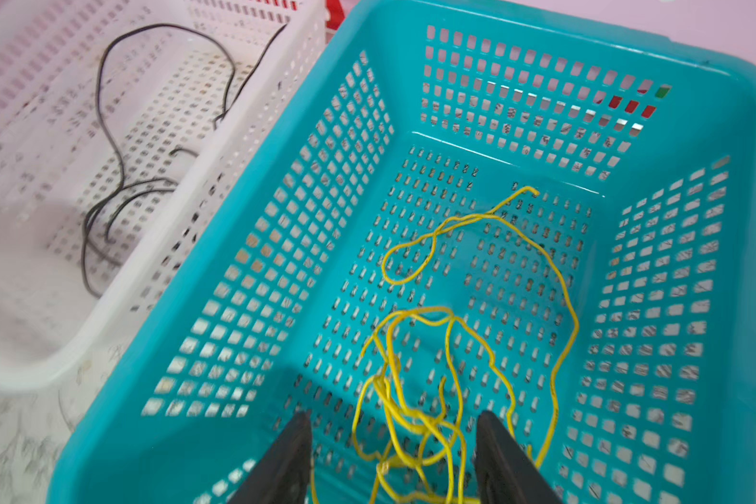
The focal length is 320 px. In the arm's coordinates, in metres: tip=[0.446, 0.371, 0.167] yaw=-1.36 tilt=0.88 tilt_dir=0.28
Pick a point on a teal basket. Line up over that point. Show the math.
Teal basket: at (755, 266)
Spot straight below the gripper: (408, 412)
Error right in the picture ≈ 0.159 m
Error up in the picture ≈ 0.057 m
Picture right, in the arm's axes = (cos(yaw), sin(yaw)) = (cos(-1.36), sin(-1.36)) = (0.209, -0.978)
Picture up, in the arm's axes = (-sin(yaw), cos(yaw)) = (0.978, 0.209)
Move = error right · picture right + error up · picture up = 0.159 · (0.209, -0.978) + 0.057 · (0.978, 0.209) = (0.089, -0.144) m
Target = tip + move = (0.446, 0.371) + (0.089, -0.144) = (0.535, 0.227) m
Distance to move = √(0.089² + (-0.144)²) = 0.169 m
Lined up before the move (within 0.02 m)? 0.169 ≥ 0.02, so no
